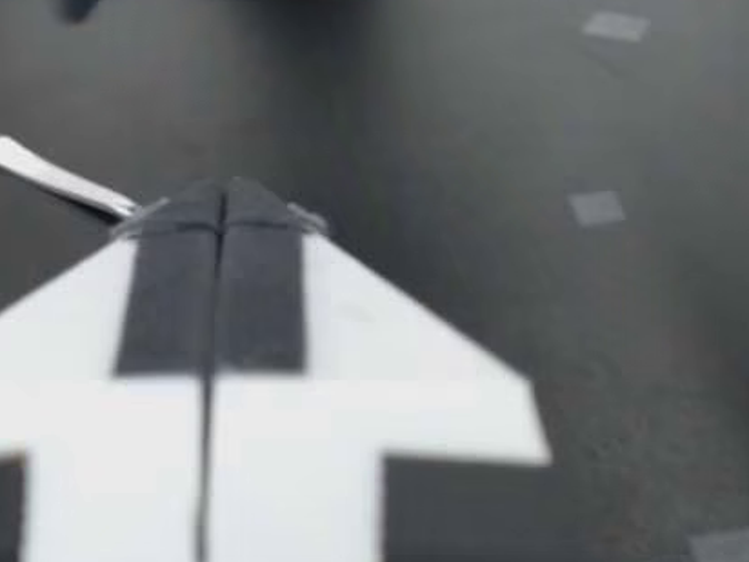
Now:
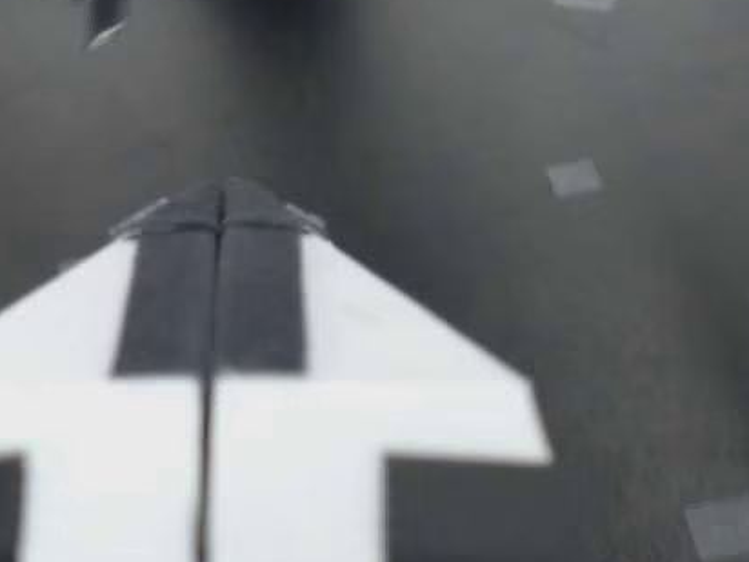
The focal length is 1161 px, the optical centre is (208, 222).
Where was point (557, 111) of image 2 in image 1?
[581, 139]
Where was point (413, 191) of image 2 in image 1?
[436, 211]
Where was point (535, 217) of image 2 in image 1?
[555, 243]
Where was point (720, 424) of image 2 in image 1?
[729, 458]
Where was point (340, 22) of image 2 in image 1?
[370, 38]
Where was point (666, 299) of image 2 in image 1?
[681, 331]
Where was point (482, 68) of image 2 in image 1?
[509, 91]
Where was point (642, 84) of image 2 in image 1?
[666, 116]
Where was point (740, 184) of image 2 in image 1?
out of view
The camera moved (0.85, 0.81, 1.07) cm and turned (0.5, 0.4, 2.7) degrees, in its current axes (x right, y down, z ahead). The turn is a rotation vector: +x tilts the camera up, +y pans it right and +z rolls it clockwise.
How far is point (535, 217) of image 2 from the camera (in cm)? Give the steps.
In image 1: (555, 243)
Lens distortion: small
With the camera's turn undone = (555, 243) rotated by (-0.5, -0.4, -2.7) degrees = (547, 237)
Shift in y = 237 - 217 = 20 px
Pixels from centre = 237 - 222 = 15 px
Depth = (focal length * move down - pixels from centre * move ahead) / shift = (1161 * 0.81 - 15 * 1.07) / 20 = (940.41 - 16.05) / 20 = 924.36 / 20 = 46.2 cm
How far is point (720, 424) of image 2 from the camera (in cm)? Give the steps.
In image 1: (729, 458)
Lens distortion: small
With the camera's turn undone = (729, 458) rotated by (-0.5, -0.4, -2.7) degrees = (731, 443)
Shift in y = 443 - 424 = 19 px
Pixels from centre = 443 - 222 = 221 px
Depth = (focal length * move down - pixels from centre * move ahead) / shift = (1161 * 0.81 - 221 * 1.07) / 19 = (940.41 - 236.47) / 19 = 703.94 / 19 = 37.0 cm
